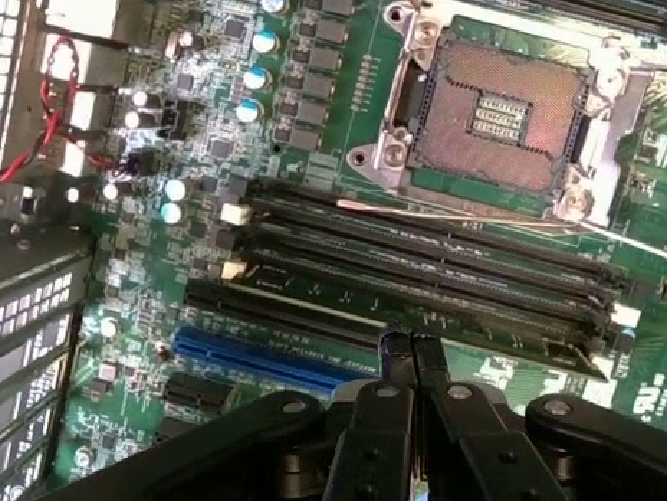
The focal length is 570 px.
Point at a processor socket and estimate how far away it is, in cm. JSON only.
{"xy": [499, 113], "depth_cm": 21.3}
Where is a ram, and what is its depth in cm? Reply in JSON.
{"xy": [342, 285], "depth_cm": 21.4}
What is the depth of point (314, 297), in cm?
20.1
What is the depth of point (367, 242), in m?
0.216
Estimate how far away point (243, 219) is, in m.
0.205
